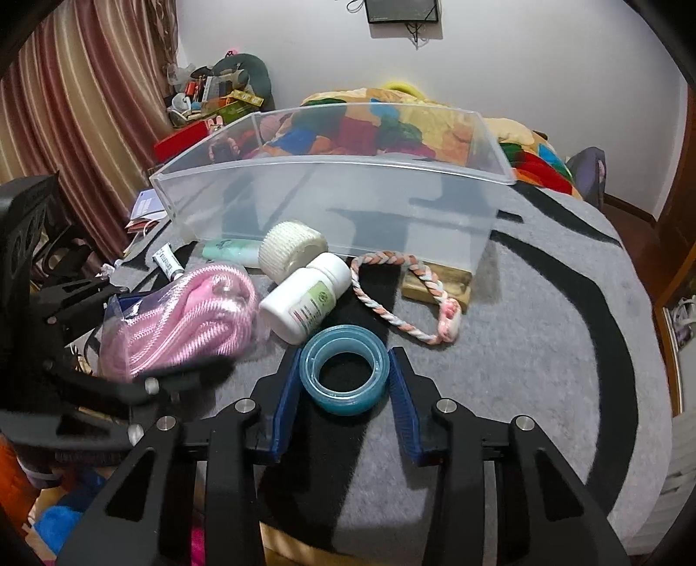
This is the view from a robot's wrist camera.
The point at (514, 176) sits 0.10 meters from the camera.
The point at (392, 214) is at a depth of 0.14 meters.
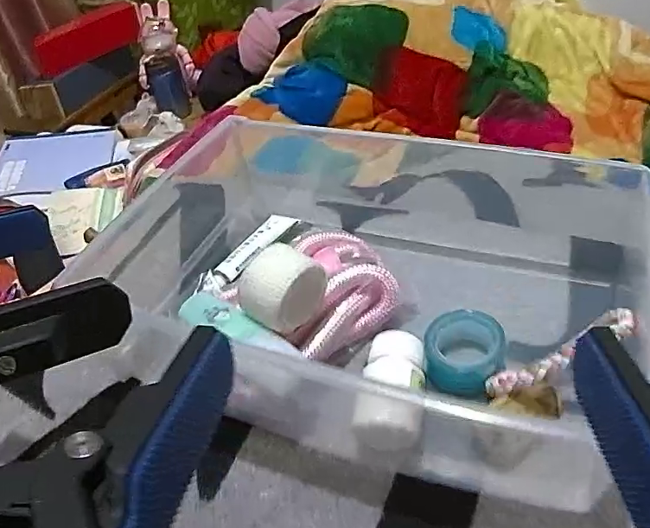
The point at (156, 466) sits 0.08 meters from the camera.
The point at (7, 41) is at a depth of 1.45 meters.
